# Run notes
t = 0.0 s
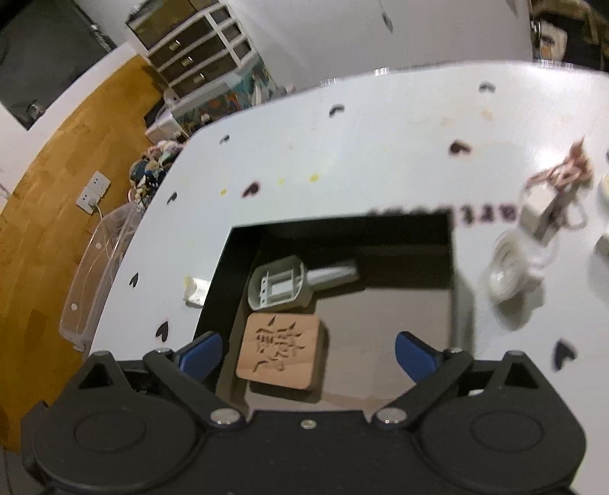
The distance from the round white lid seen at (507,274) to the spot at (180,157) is 68.9 cm.
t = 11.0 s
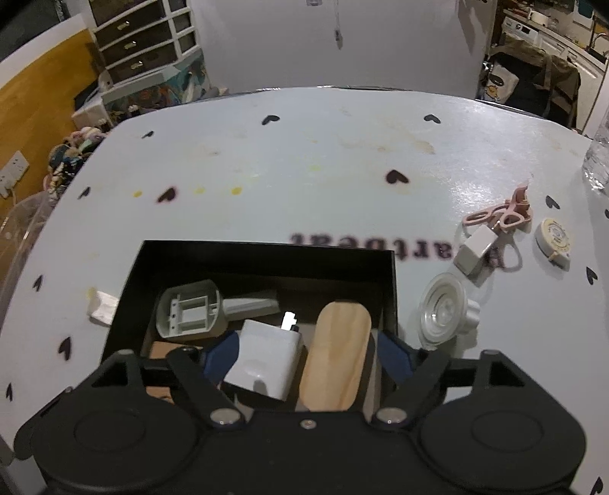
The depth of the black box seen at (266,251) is 19.9 cm.
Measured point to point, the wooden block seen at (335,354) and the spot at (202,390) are 13.8 cm apart.
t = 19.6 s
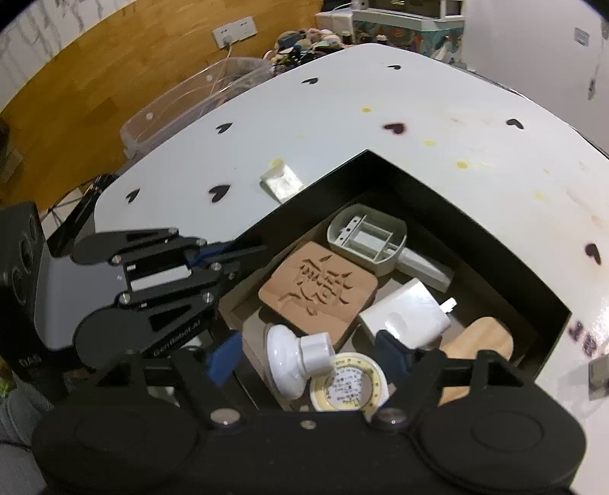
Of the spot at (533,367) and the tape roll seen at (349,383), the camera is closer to the spot at (533,367).
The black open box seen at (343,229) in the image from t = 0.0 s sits 23.2 cm from the camera.
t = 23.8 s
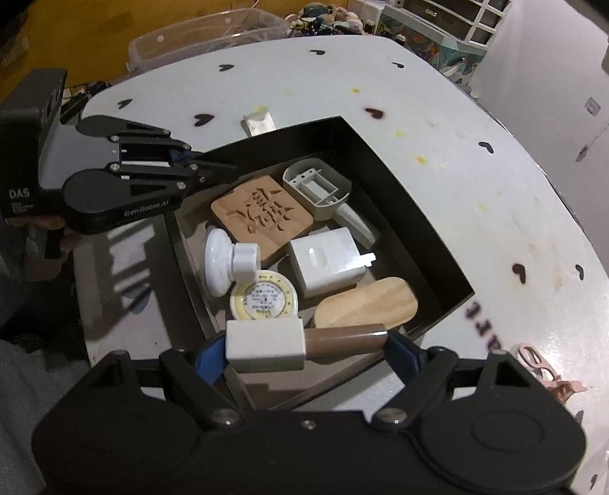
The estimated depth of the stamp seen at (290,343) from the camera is 11.5 cm.
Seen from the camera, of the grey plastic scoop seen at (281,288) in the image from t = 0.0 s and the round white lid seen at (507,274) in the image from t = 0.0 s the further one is the grey plastic scoop.
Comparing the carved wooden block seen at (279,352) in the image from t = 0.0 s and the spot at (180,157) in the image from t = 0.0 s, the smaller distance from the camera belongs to the carved wooden block seen at (279,352) in the image from t = 0.0 s.
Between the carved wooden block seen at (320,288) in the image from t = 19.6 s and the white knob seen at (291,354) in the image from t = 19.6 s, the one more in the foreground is the white knob.
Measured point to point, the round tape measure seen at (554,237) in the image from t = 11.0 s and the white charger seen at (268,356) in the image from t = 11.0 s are 32.3 cm apart.
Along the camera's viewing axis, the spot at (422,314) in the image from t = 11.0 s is 21.8 cm out.
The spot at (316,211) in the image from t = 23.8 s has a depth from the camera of 25.2 cm.
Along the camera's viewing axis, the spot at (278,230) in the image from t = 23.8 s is 23.8 cm out.
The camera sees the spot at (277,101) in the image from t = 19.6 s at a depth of 43.6 cm.
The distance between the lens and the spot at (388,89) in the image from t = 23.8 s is 41.2 cm.
